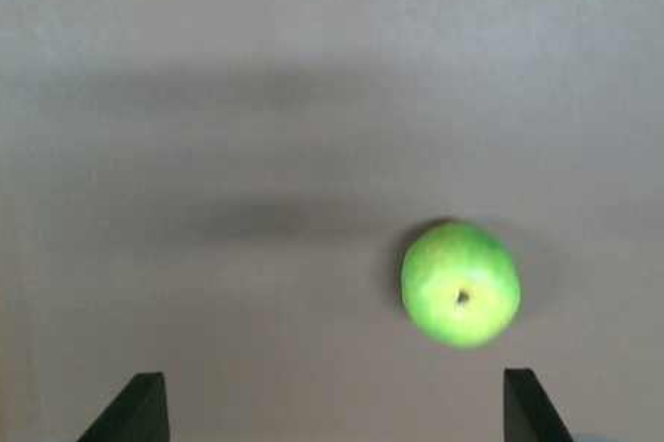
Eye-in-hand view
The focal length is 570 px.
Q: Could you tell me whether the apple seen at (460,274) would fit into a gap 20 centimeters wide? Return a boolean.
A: True
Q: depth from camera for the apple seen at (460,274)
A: 34.8 centimeters.
